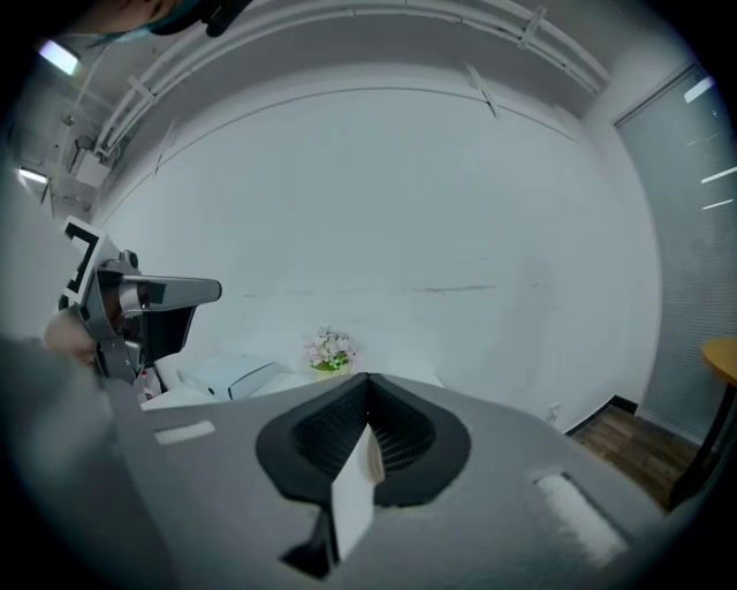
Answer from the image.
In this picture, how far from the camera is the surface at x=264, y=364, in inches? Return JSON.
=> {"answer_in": 21.4}
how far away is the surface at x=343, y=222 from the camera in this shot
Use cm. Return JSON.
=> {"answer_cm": 60.7}
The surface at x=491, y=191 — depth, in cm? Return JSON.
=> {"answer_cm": 57.0}
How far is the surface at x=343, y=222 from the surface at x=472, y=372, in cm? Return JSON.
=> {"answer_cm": 74.5}
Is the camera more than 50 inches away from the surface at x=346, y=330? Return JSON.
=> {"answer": false}
